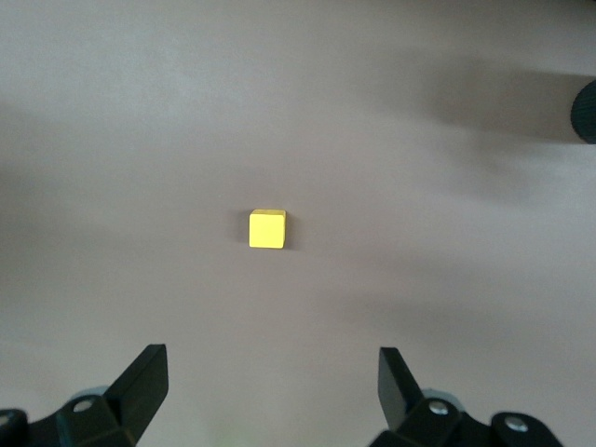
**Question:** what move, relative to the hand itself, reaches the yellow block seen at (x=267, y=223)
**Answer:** Left 3.3 centimetres; up 2.1 centimetres; forward 36.0 centimetres

